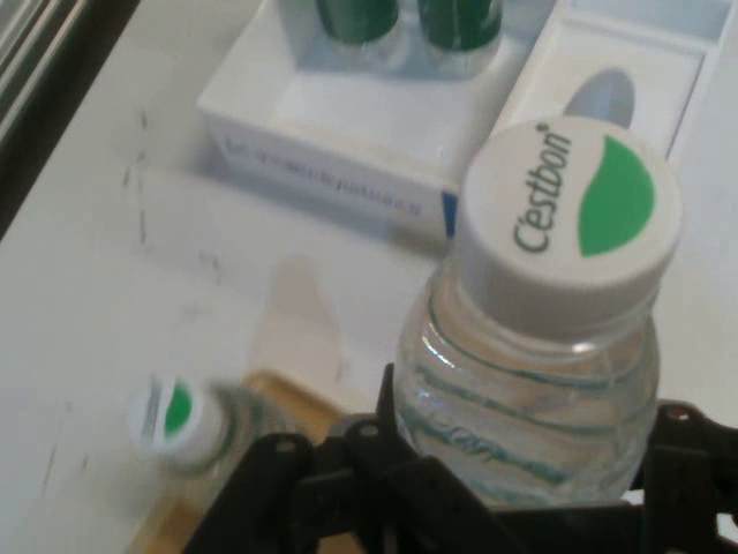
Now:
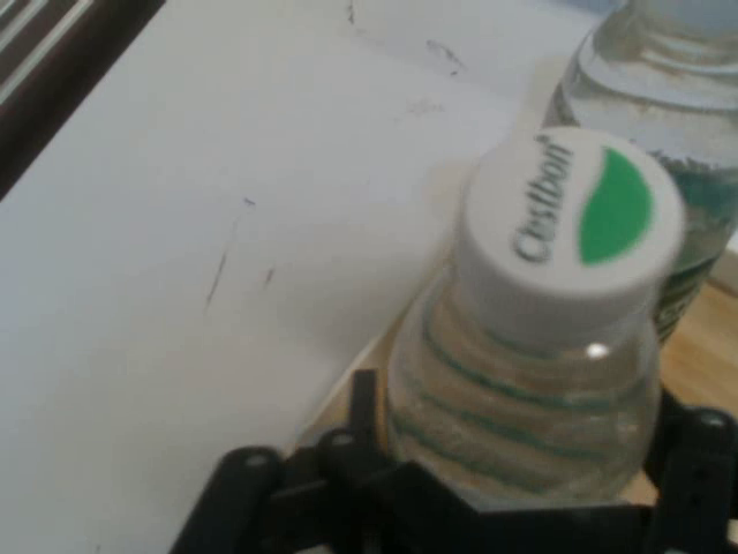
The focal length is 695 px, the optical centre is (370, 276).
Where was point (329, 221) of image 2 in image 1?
[126, 419]
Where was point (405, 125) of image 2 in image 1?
[181, 331]
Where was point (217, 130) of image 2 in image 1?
[45, 350]
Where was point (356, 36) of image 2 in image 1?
[147, 254]
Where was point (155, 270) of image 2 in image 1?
[5, 474]
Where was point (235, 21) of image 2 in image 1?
[57, 248]
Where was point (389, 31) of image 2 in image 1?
[171, 247]
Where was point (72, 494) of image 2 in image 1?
out of view
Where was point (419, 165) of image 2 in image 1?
[190, 365]
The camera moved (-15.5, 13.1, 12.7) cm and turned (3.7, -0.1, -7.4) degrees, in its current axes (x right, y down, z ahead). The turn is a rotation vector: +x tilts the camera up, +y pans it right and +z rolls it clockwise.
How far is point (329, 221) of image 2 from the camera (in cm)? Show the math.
Same point in image 1: (126, 419)
Lens distortion: small
Corrected for the turn = (126, 419) rotated by (-3.7, 0.1, 7.4) degrees = (104, 433)
Disparity in x = 104 - 329 = -225 px
Pixels from centre = 104 - 370 = -266 px
Depth = (focal length * move right - pixels from centre * move ahead) / disparity = (695 * (-15.5) - (-266) * 12.7) / (-225) = (-10772.5 - (-3378.2)) / (-225) = -7394.3 / (-225) = 32.9 cm
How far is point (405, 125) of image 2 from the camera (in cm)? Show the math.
Same point in image 1: (181, 331)
Lens distortion: small
Corrected for the turn = (181, 331) rotated by (-3.7, 0.1, 7.4) degrees = (173, 351)
Disparity in x = 173 - 405 = -232 px
Pixels from centre = 173 - 370 = -197 px
Depth = (focal length * move right - pixels from centre * move ahead) / disparity = (695 * (-15.5) - (-197) * 12.7) / (-232) = (-10772.5 - (-2501.9)) / (-232) = -8270.6 / (-232) = 35.6 cm
